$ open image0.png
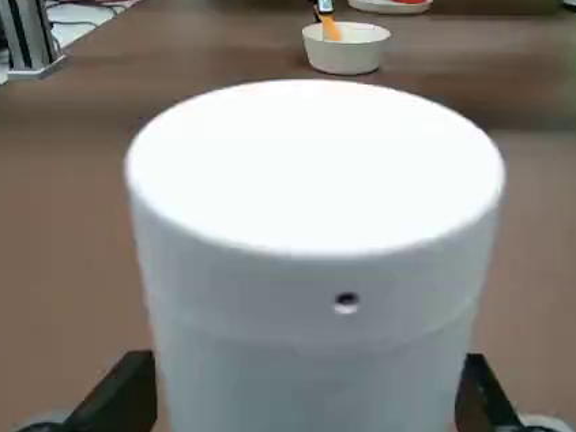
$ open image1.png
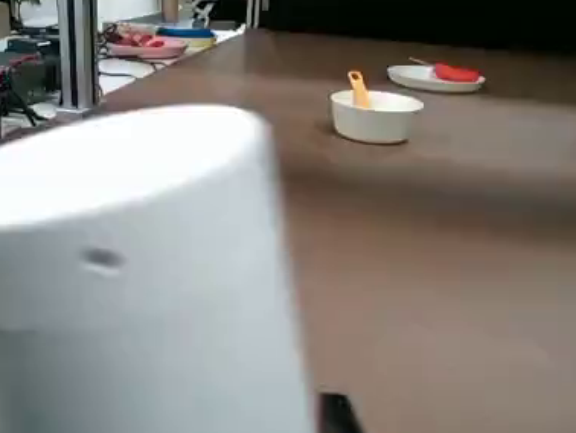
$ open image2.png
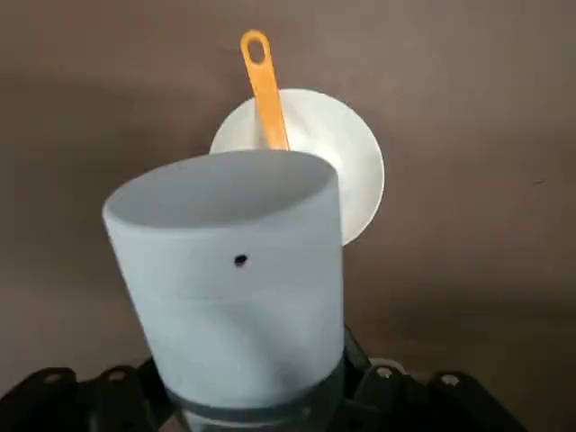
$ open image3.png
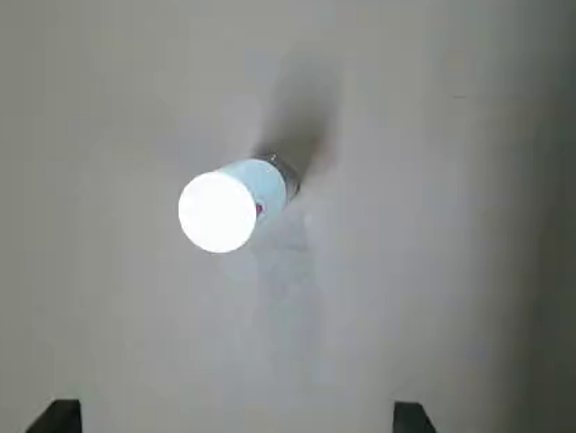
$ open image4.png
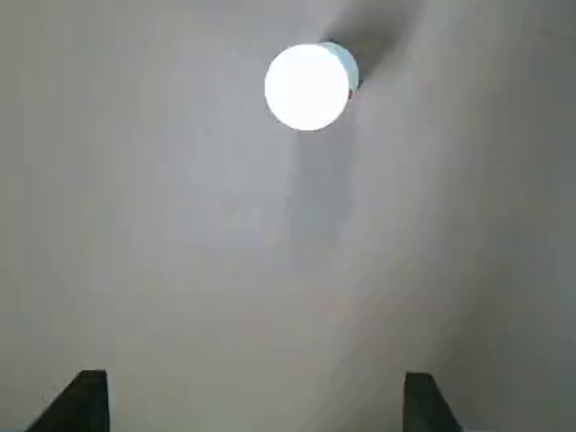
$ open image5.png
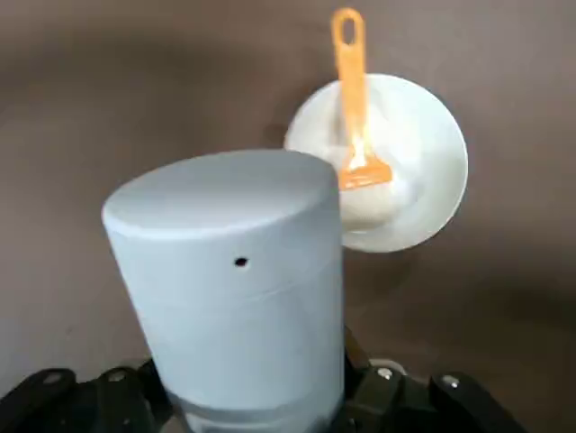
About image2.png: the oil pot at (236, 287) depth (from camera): 6.9 cm.
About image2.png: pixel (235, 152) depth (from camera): 10.8 cm.
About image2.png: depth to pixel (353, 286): 26.4 cm.
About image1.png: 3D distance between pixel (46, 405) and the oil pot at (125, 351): 1.8 cm.
